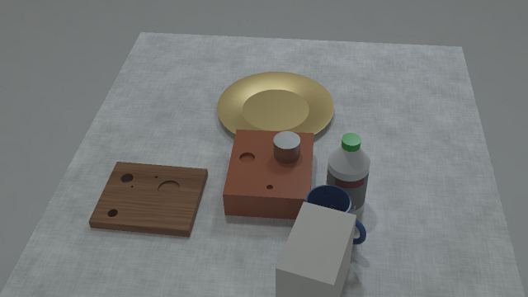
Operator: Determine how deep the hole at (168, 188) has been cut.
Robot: 0.2 inches
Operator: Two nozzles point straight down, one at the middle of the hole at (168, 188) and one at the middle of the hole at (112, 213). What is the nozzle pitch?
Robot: 4.1 inches
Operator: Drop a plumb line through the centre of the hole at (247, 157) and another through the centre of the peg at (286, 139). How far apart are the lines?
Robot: 2.8 inches
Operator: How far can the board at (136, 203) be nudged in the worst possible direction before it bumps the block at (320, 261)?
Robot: 7.1 inches
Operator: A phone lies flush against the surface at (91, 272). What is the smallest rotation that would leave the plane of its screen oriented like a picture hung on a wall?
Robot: 90°
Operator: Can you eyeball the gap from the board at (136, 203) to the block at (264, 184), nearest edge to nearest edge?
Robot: 1.8 inches
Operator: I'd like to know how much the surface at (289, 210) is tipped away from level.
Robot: 90°
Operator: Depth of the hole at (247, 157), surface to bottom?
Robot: 0.3 inches
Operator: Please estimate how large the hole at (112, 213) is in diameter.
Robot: 0.7 inches
